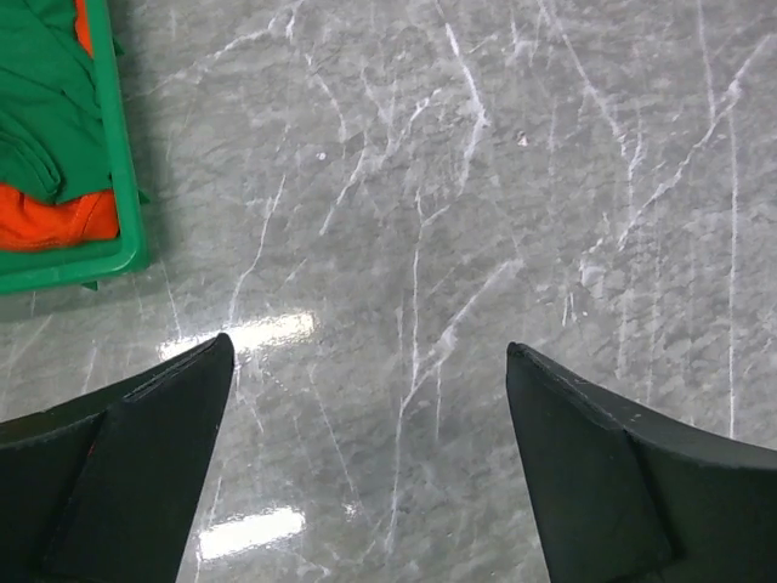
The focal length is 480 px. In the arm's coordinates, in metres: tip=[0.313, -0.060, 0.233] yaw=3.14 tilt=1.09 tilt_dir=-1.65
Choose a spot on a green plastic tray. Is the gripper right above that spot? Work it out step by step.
Green plastic tray: at (98, 260)
Spot straight below the gripper: (339, 375)
Offset right in the image ≈ -0.154 m
Offset up in the image ≈ 0.066 m
Image right, in the arm's axes = (cos(yaw), sin(yaw)) = (cos(3.14), sin(3.14)) = (-1.000, 0.002)
Image up, in the arm's axes = (-sin(yaw), cos(yaw)) = (-0.002, -1.000)
Move = offset right * image right + offset up * image up = -0.154 * (-1.000, 0.002) + 0.066 * (-0.002, -1.000) = (0.154, -0.066) m
Target = tip + move = (0.313, -0.060) + (0.154, -0.066) = (0.467, -0.126) m
Length of the move = sqrt(0.154^2 + (-0.066)^2) = 0.168 m
Lined up (within 0.02 m)? 0.168 >= 0.02, so no
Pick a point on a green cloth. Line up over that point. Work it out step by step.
Green cloth: at (52, 139)
Spot straight below the gripper: (339, 375)
Offset right in the image ≈ -0.210 m
Offset up in the image ≈ 0.162 m
Image right, in the arm's axes = (cos(yaw), sin(yaw)) = (cos(3.14), sin(3.14)) = (-1.000, 0.002)
Image up, in the arm's axes = (-sin(yaw), cos(yaw)) = (-0.002, -1.000)
Move = offset right * image right + offset up * image up = -0.210 * (-1.000, 0.002) + 0.162 * (-0.002, -1.000) = (0.210, -0.162) m
Target = tip + move = (0.313, -0.060) + (0.210, -0.162) = (0.523, -0.222) m
Length of the move = sqrt(0.210^2 + (-0.162)^2) = 0.265 m
Lined up already (within 0.02 m)? 0.265 >= 0.02, so no
